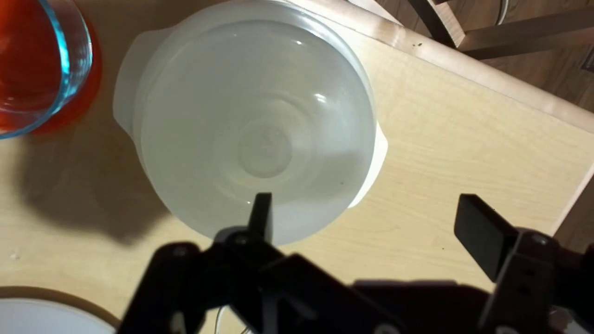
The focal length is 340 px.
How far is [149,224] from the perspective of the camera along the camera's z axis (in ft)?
1.31

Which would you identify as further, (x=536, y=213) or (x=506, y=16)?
(x=506, y=16)

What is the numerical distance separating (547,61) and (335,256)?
130.4cm

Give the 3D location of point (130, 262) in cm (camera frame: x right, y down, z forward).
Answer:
(-20.5, 11.4, 41.2)

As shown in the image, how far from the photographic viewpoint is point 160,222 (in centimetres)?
40.1

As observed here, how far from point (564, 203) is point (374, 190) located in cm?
29.4

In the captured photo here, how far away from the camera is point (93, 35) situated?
31.9 cm

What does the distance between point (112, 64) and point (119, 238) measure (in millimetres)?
198

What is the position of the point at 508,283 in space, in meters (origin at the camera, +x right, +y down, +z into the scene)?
(0.053, 0.030, 0.087)

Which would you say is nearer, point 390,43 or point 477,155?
point 390,43

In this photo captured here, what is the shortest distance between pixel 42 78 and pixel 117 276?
23.8 centimetres

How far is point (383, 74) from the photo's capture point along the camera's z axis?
15.04 inches

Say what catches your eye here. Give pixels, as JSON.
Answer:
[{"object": "translucent dome lid", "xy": [260, 139]}, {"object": "tab handles", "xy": [130, 83]}]

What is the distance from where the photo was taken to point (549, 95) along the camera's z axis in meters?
0.43

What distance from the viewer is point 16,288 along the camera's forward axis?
0.40m

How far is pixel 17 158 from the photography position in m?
0.35

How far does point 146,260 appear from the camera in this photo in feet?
1.36

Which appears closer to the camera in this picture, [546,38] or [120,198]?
[120,198]
